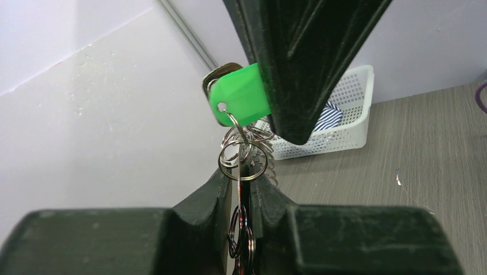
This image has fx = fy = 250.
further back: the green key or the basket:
the basket
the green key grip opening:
2.3 centimeters
